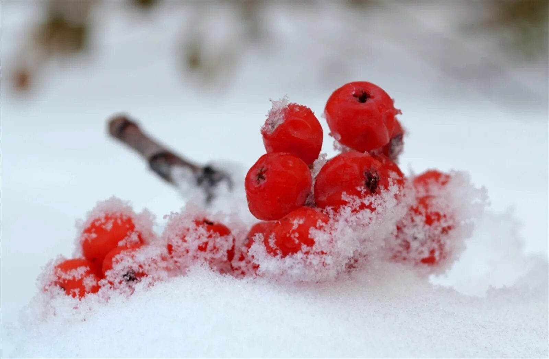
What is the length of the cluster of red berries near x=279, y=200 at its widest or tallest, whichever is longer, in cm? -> 4.9 cm
